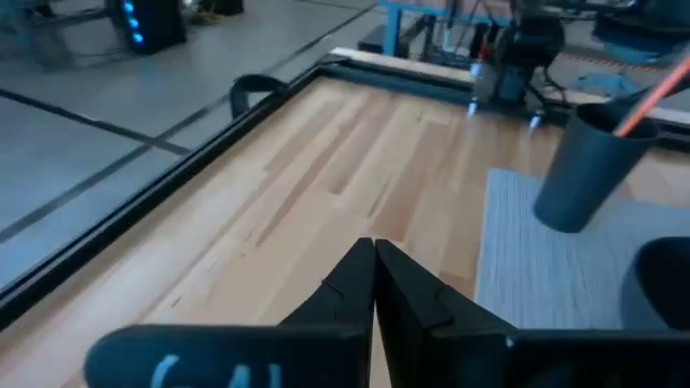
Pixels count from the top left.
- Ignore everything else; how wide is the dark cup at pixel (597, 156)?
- Roughly 7.0cm
